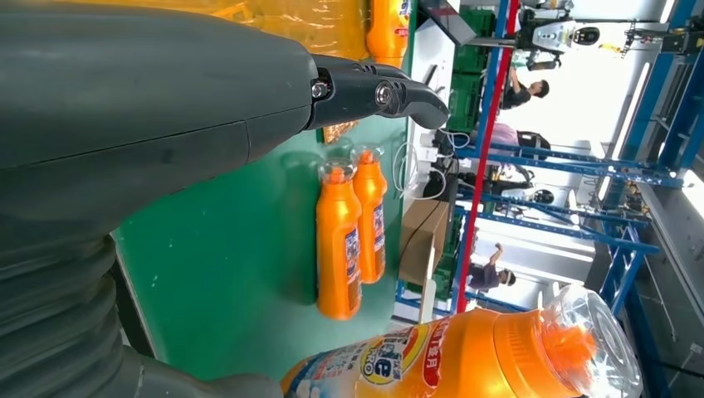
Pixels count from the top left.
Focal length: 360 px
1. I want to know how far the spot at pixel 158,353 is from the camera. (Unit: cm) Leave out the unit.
35.4
